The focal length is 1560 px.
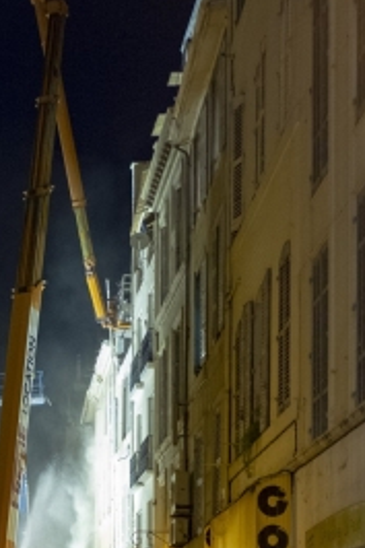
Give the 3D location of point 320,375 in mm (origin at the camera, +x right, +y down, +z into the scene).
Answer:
(1695, 1253, 19251)

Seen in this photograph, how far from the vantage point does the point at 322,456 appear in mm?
18621

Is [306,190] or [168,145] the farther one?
[168,145]

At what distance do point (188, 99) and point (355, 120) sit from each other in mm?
16455

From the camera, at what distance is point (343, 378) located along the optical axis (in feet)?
58.1

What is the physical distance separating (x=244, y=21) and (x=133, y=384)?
74.1 ft

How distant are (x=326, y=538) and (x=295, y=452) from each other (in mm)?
2384

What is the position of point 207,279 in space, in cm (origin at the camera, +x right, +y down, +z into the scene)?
(48, 10, 3055)

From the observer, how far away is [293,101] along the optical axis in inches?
854

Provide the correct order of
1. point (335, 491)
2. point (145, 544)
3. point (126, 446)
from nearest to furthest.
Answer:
point (335, 491) < point (145, 544) < point (126, 446)

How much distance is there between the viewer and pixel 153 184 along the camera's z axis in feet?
136

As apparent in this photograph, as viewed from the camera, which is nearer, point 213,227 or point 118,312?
point 213,227

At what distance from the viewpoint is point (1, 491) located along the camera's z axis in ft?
83.3

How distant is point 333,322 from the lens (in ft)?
59.9

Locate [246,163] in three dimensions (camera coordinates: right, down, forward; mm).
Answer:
(1035, -1784, 25781)

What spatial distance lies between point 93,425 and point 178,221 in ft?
125

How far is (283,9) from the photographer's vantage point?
74.5ft

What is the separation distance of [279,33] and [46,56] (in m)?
7.99

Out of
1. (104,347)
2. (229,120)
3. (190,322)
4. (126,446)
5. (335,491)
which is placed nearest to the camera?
(335,491)

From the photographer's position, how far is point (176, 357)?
36.6 m

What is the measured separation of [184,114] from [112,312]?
23609 millimetres

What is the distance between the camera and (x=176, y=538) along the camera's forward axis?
33.8 meters

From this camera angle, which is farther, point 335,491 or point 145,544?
point 145,544
